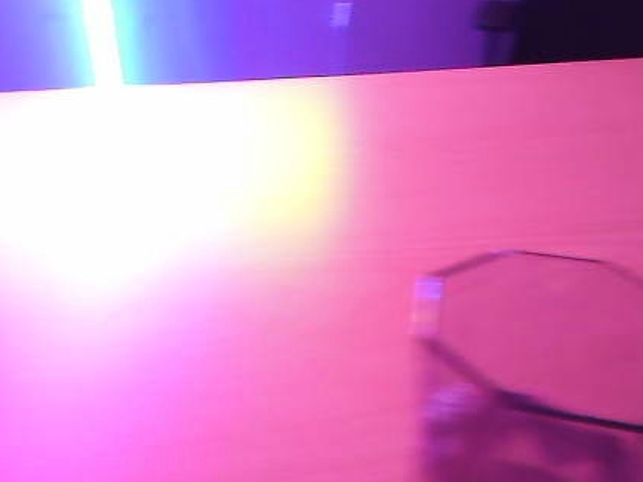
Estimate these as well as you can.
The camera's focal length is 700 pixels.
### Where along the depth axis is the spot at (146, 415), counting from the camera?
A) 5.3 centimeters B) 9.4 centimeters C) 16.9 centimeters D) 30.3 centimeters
D) 30.3 centimeters

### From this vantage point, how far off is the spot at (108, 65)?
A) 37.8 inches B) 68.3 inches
B) 68.3 inches

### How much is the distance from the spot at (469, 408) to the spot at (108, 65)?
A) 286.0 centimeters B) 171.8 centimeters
B) 171.8 centimeters

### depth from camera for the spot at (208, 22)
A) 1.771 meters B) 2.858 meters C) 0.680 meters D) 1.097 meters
A) 1.771 meters

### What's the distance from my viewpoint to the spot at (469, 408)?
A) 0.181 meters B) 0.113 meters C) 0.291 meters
A) 0.181 meters

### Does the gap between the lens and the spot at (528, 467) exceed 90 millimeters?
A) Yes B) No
A) Yes

